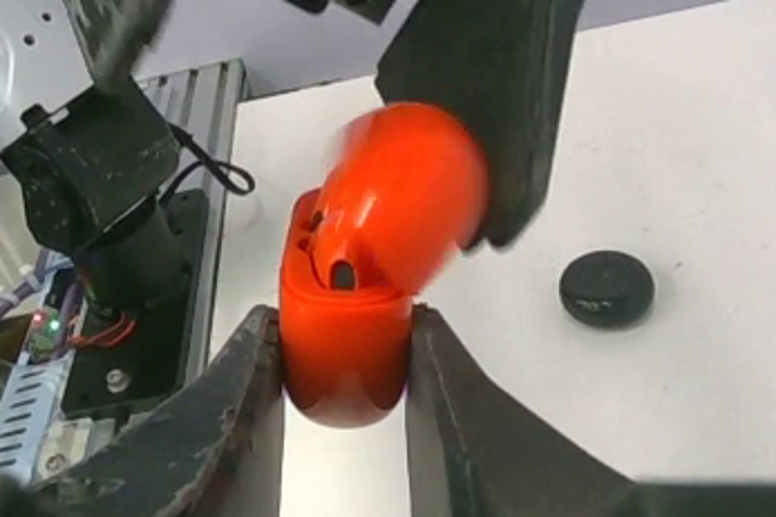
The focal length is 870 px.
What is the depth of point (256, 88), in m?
0.827
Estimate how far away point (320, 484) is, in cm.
42.0
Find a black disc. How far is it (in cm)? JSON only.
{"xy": [604, 287], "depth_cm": 45.7}
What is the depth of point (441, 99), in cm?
16.9
